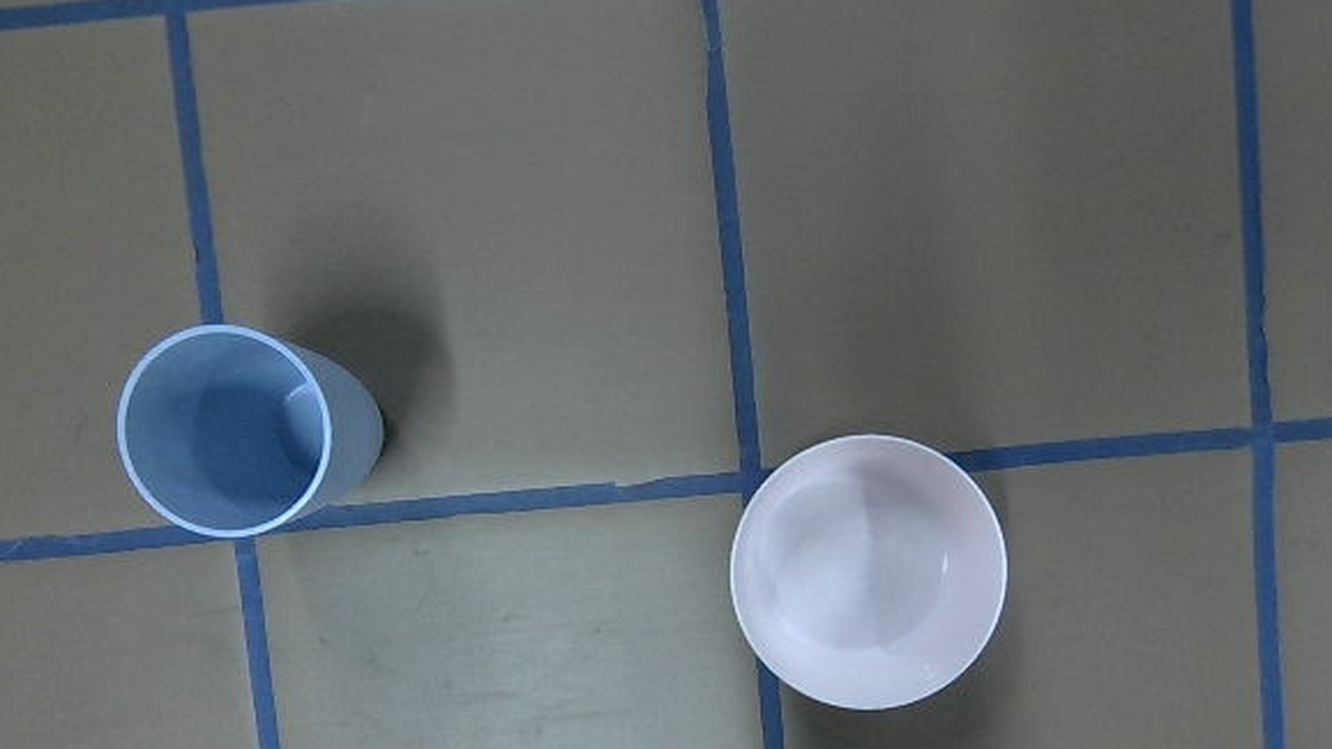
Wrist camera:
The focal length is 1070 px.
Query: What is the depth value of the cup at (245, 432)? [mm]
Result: 478 millimeters
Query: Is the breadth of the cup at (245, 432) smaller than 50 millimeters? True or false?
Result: false
